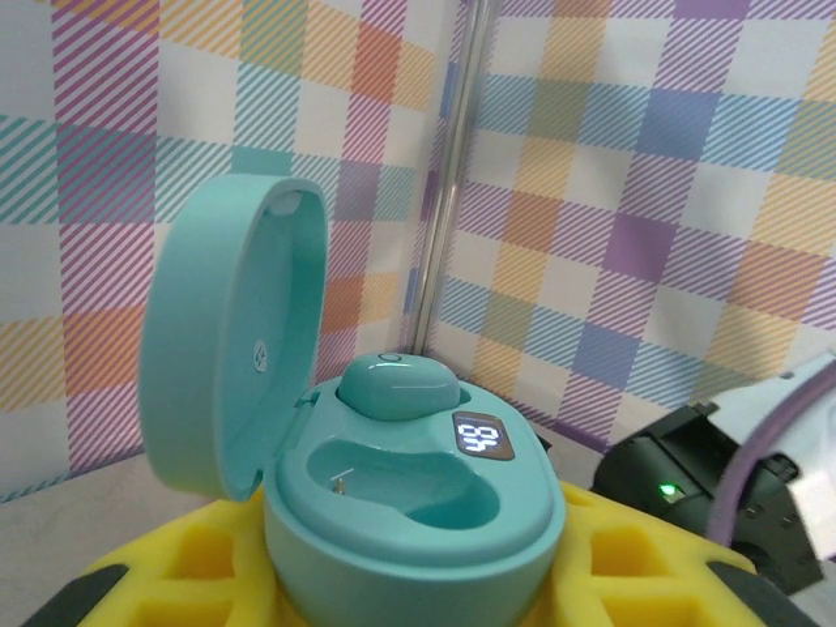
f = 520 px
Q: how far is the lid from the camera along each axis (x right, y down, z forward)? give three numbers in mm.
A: (-25, 2, 78)
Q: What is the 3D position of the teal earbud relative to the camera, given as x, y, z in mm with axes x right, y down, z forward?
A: (-4, 11, 83)
